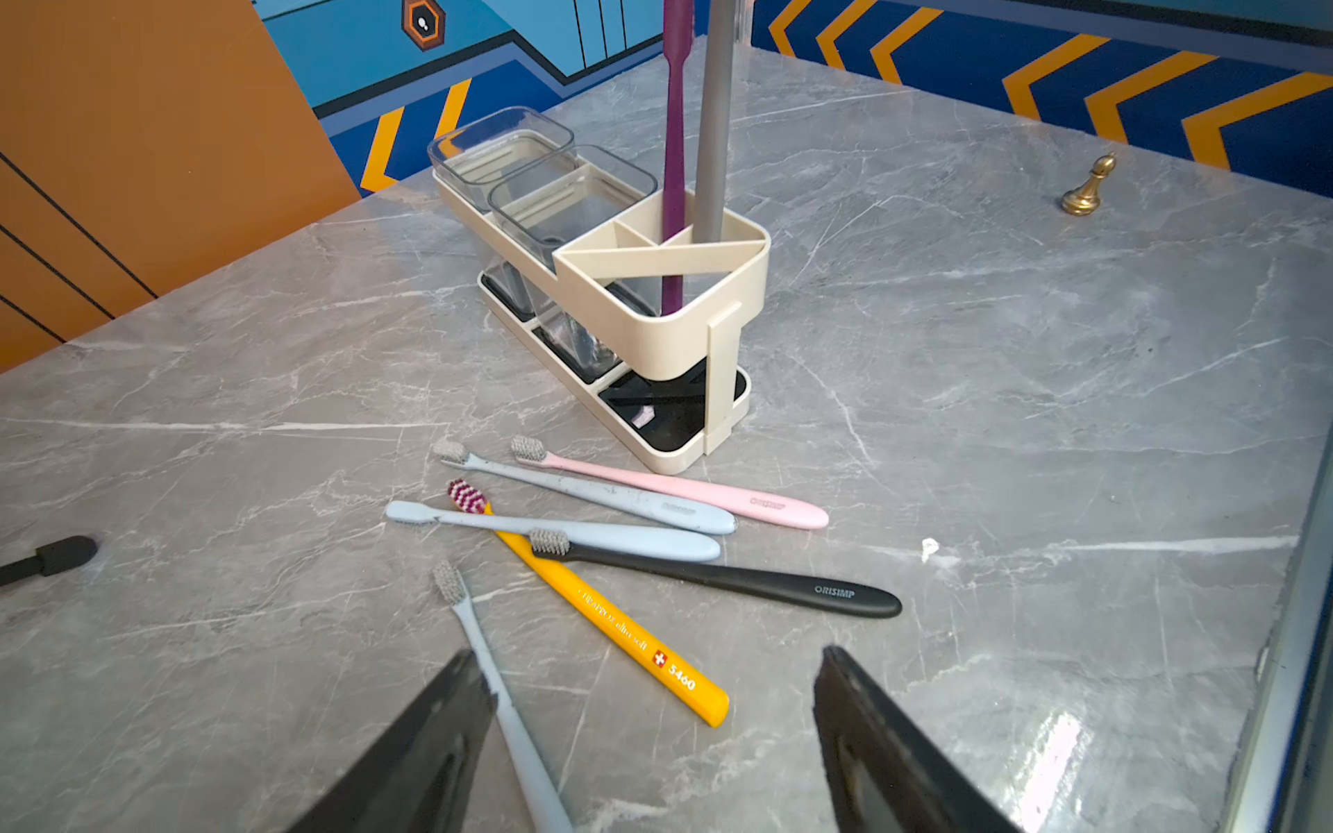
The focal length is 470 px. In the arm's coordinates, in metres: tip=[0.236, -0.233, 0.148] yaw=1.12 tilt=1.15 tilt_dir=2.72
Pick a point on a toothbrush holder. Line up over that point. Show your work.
Toothbrush holder: pixel (720, 320)
Where the gripper would land: (672, 746)
Gap right in the image ≈ 0.028 m
Gap up in the image ≈ 0.137 m
Image right, in the arm's axes = (cos(yaw), sin(yaw)) = (cos(1.12), sin(1.12)) = (0.436, 0.900)
Image up, in the arm's axes = (-sin(yaw), cos(yaw)) = (-0.900, 0.436)
Move = gap right × image right + gap up × image up = 0.028 × (0.436, 0.900) + 0.137 × (-0.900, 0.436) = (-0.111, 0.085) m
Goal = tip + move = (0.236, -0.233) + (-0.111, 0.085) = (0.125, -0.148) m
Length of the move = √((-0.111)² + 0.085²) = 0.140 m
Lined up already (within 0.02 m)? 0.140 ≥ 0.02, so no
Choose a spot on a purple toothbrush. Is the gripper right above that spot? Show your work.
Purple toothbrush: pixel (674, 144)
Where the gripper would land: (672, 746)
Gap right in the image ≈ 0.011 m
Gap up in the image ≈ 0.211 m
Image right, in the arm's axes = (cos(yaw), sin(yaw)) = (cos(1.12), sin(1.12)) = (0.436, 0.900)
Image up, in the arm's axes = (-sin(yaw), cos(yaw)) = (-0.900, 0.436)
Move = gap right × image right + gap up × image up = 0.011 × (0.436, 0.900) + 0.211 × (-0.900, 0.436) = (-0.185, 0.102) m
Goal = tip + move = (0.236, -0.233) + (-0.185, 0.102) = (0.051, -0.131) m
Length of the move = √((-0.185)² + 0.102²) = 0.211 m
Lined up (within 0.02 m)? 0.211 ≥ 0.02, so no
